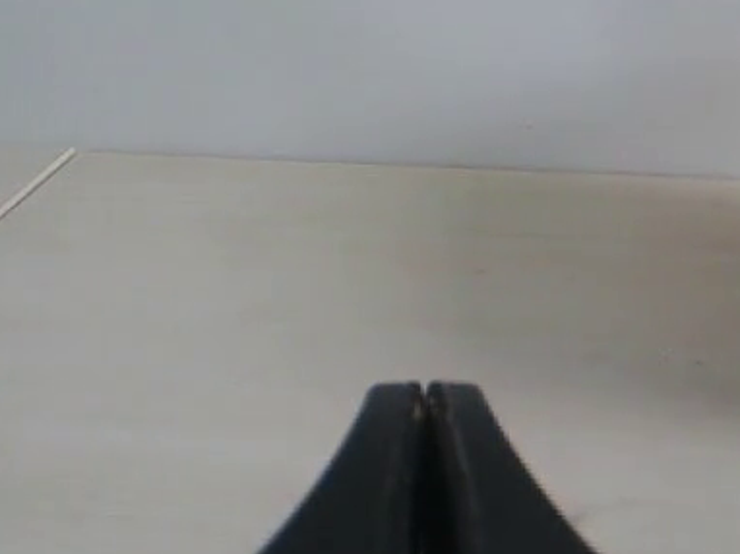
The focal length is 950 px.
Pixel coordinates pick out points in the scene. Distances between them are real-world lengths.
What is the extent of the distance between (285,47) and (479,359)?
29.1cm

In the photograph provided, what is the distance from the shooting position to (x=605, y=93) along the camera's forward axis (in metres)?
0.635

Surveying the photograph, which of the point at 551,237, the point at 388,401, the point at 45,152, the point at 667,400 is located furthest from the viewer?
the point at 45,152

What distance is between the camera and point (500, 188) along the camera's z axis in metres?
0.647

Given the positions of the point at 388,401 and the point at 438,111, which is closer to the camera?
the point at 388,401

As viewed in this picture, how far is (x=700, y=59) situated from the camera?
2.003 ft

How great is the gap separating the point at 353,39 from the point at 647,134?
0.702 feet

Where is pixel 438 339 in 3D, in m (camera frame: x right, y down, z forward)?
(0.036, 0.032, 0.495)

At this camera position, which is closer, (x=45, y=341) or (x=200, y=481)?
(x=200, y=481)

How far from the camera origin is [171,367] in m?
0.484

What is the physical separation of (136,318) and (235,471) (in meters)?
0.139

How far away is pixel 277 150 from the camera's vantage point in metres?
0.703

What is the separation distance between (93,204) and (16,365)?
0.588 ft

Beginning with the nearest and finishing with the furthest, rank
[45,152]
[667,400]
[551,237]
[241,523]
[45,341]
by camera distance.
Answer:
[241,523] → [667,400] → [45,341] → [551,237] → [45,152]

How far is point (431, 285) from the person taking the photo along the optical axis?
0.542 meters

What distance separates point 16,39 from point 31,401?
13.18 inches

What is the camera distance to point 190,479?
1.363 ft

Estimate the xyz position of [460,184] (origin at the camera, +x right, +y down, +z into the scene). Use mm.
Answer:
(62, -64, 655)

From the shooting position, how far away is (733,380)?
45.6cm

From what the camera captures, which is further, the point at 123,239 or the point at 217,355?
the point at 123,239

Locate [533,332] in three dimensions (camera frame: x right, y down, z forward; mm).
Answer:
(86, 29, 498)

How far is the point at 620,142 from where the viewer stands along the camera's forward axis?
653mm

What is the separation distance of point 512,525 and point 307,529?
18 millimetres
